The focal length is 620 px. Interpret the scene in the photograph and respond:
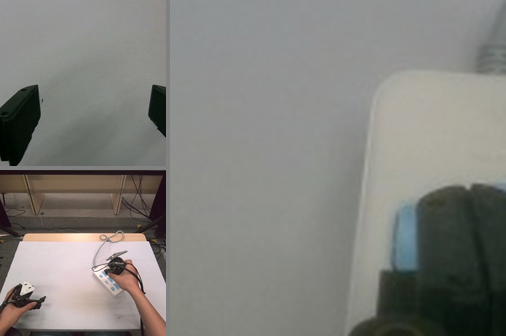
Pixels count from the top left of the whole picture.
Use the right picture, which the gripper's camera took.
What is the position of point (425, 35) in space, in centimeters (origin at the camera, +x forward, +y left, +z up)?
(21.4, -3.1, 4.6)

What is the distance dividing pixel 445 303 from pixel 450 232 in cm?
1.7

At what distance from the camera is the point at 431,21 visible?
21.6 centimetres

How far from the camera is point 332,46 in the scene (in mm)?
215

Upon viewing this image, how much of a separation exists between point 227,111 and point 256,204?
0.114ft

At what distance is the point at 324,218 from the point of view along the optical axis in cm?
19.1

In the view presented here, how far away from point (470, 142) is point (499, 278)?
0.092 meters

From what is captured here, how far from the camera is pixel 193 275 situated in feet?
0.618

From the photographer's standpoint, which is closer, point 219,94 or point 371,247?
point 371,247

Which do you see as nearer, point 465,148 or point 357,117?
point 465,148

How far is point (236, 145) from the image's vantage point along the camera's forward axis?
20.4 centimetres

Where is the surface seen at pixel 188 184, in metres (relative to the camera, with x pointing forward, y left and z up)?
(0.200, 0.046, -0.006)

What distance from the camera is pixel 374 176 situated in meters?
0.164

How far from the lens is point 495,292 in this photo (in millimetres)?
74

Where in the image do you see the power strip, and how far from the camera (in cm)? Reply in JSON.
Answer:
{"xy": [493, 145], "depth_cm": 16.3}

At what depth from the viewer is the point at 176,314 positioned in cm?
18.4

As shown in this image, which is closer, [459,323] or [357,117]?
[459,323]

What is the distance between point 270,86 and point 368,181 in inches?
2.55
